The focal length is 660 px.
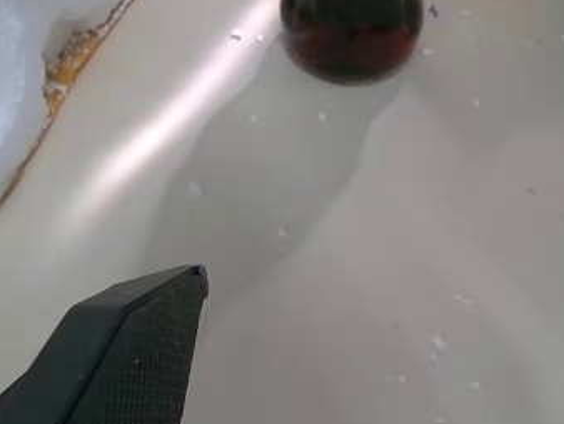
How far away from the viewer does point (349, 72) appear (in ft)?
0.847

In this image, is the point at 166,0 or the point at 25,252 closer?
the point at 25,252

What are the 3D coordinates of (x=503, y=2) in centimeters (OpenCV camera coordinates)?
(9.8, -9.4, 28.7)

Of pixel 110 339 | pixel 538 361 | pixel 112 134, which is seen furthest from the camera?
pixel 112 134

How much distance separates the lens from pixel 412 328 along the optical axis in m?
0.203

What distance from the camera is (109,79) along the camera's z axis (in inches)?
10.55

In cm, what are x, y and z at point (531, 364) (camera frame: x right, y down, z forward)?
(7.6, 4.7, 19.3)

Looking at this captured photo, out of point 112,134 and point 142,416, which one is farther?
point 112,134

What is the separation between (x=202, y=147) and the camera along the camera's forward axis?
247mm

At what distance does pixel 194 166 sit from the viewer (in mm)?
242

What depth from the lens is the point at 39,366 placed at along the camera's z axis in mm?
72

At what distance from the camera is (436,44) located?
27.3 centimetres

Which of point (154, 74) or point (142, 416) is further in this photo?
point (154, 74)

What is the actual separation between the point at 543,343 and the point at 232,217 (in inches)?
4.34

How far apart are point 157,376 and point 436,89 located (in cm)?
20.3

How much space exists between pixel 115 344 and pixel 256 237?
15.0 centimetres

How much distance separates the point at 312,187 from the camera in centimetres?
23.5

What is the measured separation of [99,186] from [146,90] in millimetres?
46

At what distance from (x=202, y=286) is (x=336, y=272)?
116 mm

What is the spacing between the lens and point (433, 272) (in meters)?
0.213

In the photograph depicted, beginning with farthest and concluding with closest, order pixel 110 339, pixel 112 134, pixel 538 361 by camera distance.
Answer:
pixel 112 134 → pixel 538 361 → pixel 110 339

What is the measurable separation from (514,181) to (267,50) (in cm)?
11.3

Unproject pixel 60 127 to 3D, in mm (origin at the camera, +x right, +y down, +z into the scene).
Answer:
(-80, -31, 255)
